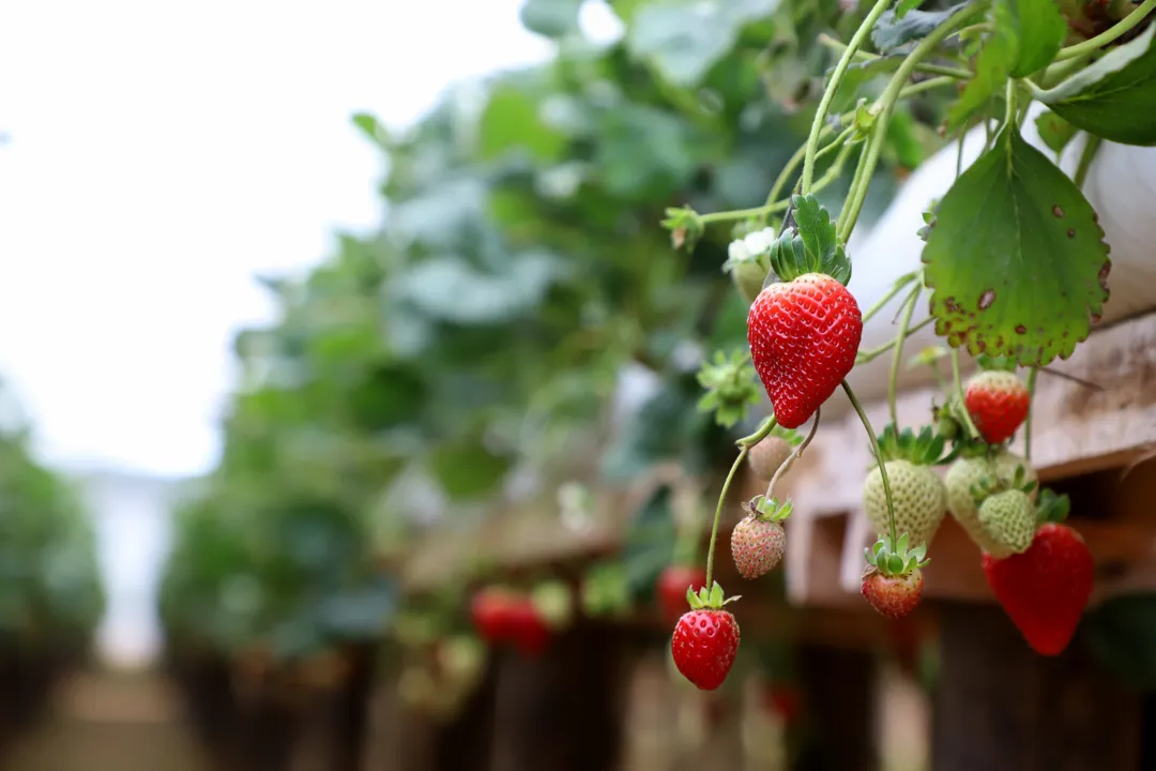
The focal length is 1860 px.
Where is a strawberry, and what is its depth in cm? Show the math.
Location: (805, 316)
Opposite edges: (795, 426), (811, 195)
Size in pixels = √((811 - 795)² + (426 - 195)²) = 232 px
Real size ≈ 5.5 cm
Depth = focal length × real size / size in pixels = 1860 × 5.5 / 232 = 44.1 cm
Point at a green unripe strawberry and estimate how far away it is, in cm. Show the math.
Location: (907, 484)
Opposite edges: (908, 429), (908, 541)
Size in pixels = 541 - 429 = 112 px
Real size ≈ 3.1 cm
Depth = focal length × real size / size in pixels = 1860 × 3.1 / 112 = 51.5 cm
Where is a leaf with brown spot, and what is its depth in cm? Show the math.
Location: (1015, 259)
Opposite edges: (1006, 130), (1024, 365)
Size in pixels = √((1024 - 1006)² + (365 - 130)²) = 236 px
Real size ≈ 6.0 cm
Depth = focal length × real size / size in pixels = 1860 × 6.0 / 236 = 47.3 cm
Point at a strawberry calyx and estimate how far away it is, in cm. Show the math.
Location: (807, 244)
Opposite edges: (799, 195), (811, 272)
Size in pixels = √((811 - 799)² + (272 - 195)²) = 78 px
Real size ≈ 1.9 cm
Depth = focal length × real size / size in pixels = 1860 × 1.9 / 78 = 45.3 cm
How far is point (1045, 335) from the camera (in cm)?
47.7
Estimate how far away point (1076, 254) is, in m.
0.474
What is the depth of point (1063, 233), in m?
0.474
